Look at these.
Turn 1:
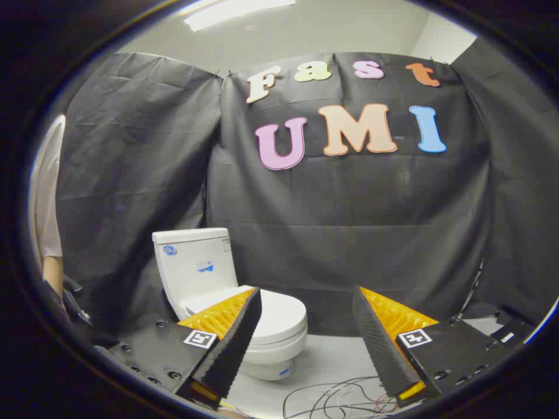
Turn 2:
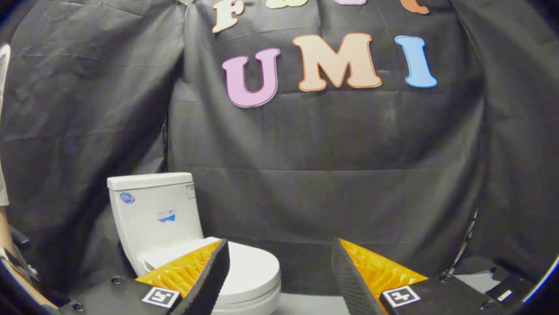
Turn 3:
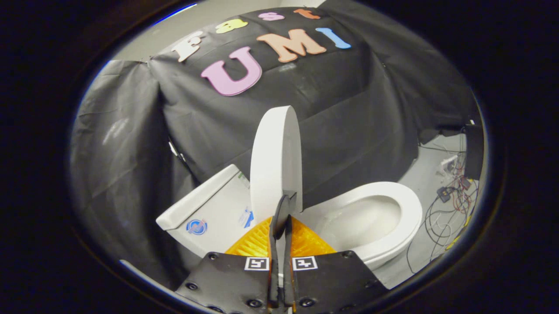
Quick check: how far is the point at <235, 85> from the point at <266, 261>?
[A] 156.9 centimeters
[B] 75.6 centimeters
B
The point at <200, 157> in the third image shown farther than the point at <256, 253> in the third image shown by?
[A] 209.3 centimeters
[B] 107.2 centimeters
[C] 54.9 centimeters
C
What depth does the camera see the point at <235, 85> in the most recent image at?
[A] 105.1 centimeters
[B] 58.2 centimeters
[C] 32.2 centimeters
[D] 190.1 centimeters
B
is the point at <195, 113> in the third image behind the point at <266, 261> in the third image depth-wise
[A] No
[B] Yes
B
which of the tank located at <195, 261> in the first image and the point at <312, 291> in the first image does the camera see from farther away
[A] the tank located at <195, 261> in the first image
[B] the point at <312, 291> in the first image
B
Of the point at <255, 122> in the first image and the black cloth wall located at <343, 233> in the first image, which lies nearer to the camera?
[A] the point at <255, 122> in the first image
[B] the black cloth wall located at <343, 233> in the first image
B
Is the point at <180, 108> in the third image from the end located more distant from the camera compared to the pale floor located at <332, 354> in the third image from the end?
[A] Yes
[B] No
A
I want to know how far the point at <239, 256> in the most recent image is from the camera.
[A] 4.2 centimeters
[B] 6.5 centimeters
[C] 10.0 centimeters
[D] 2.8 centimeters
B
